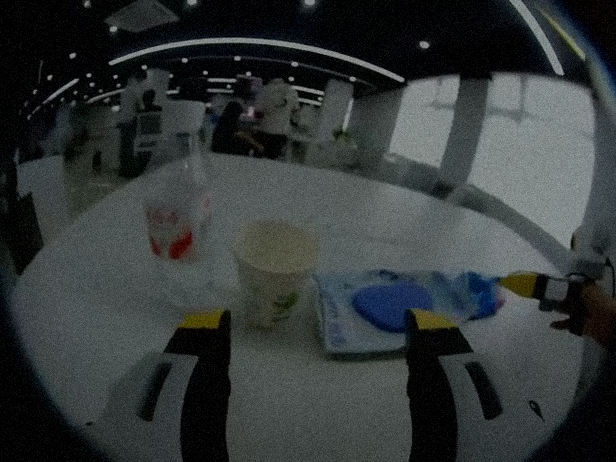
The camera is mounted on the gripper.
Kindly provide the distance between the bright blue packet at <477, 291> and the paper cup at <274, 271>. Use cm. 32.9
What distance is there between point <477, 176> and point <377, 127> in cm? 306.4
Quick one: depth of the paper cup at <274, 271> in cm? 12.6
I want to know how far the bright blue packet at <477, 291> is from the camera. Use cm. 24.8
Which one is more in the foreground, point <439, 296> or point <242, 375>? point <242, 375>
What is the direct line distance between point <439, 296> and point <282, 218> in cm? 29.1
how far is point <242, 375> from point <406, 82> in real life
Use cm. 495.6
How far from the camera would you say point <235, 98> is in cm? 238.2
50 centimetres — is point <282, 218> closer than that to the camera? Yes
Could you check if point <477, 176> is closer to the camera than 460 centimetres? Yes
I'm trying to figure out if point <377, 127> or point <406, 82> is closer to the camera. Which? point <406, 82>
